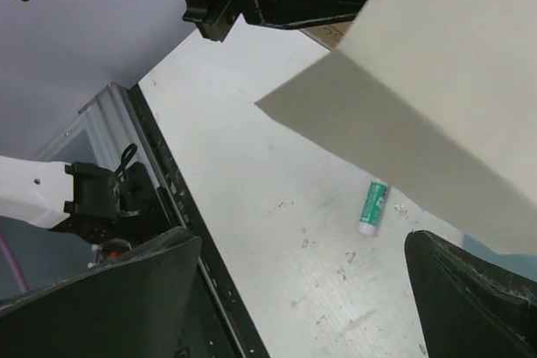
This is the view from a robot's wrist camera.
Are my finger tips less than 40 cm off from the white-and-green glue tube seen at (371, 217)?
yes
